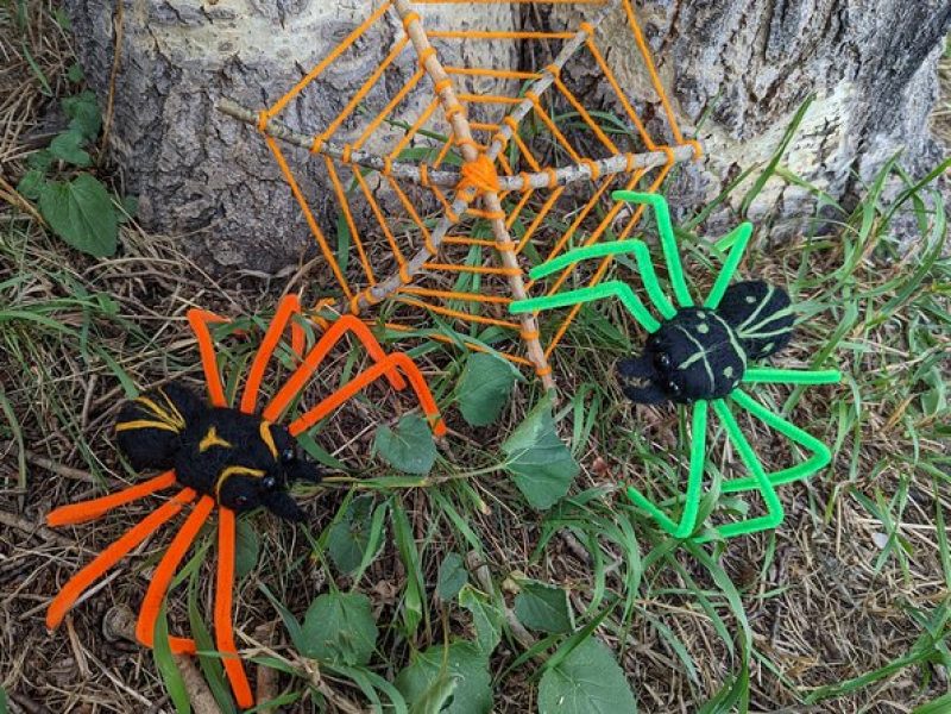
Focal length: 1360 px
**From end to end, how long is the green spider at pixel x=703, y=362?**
16.9 centimetres.

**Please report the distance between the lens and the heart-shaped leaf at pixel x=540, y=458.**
64.0 centimetres.

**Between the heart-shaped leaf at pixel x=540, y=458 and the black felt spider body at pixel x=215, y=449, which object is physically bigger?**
The black felt spider body.

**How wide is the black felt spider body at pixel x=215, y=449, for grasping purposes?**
4.1 centimetres.

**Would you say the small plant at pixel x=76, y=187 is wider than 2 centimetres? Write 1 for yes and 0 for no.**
1

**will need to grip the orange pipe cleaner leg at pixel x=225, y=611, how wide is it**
0.6 centimetres.

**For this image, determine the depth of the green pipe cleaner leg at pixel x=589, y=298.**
62.5 centimetres.

